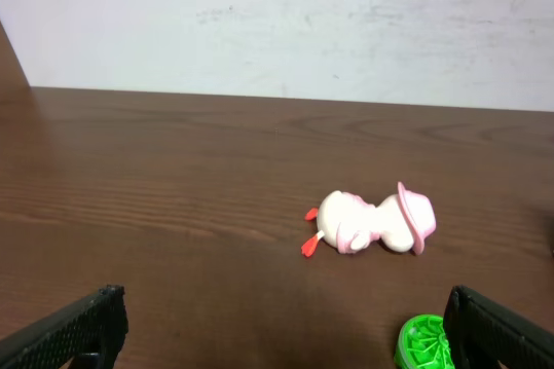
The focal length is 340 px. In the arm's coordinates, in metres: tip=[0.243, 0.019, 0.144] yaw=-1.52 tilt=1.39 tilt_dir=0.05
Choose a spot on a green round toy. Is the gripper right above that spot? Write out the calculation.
Green round toy: at (423, 347)
Where the gripper would land: below the picture
Gap right in the picture ≈ 0.099 m
Gap up in the picture ≈ 0.056 m
Picture right, in the arm's axes = (cos(yaw), sin(yaw)) = (cos(-1.52), sin(-1.52)) = (0.051, -0.999)
Picture up, in the arm's axes = (-sin(yaw), cos(yaw)) = (0.999, 0.051)
Move = gap right · picture right + gap up · picture up = 0.099 · (0.051, -0.999) + 0.056 · (0.999, 0.051) = (0.061, -0.096) m
Goal = tip + move = (0.243, 0.019) + (0.061, -0.096) = (0.304, -0.077) m
Distance to move = √(0.061² + (-0.096)²) = 0.114 m
Lined up (within 0.02 m)? 0.114 ≥ 0.02, so no
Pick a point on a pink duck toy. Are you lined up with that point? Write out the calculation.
Pink duck toy: at (355, 222)
Where the gripper would land: below the picture
Gap right in the picture ≈ 0.070 m
Gap up in the picture ≈ 0.164 m
Picture right, in the arm's axes = (cos(yaw), sin(yaw)) = (cos(-1.52), sin(-1.52)) = (0.051, -0.999)
Picture up, in the arm's axes = (-sin(yaw), cos(yaw)) = (0.999, 0.051)
Move = gap right · picture right + gap up · picture up = 0.070 · (0.051, -0.999) + 0.164 · (0.999, 0.051) = (0.167, -0.062) m
Goal = tip + move = (0.243, 0.019) + (0.167, -0.062) = (0.410, -0.043) m
Distance to move = √(0.167² + (-0.062)²) = 0.178 m
Lined up (within 0.02 m)? 0.178 ≥ 0.02, so no
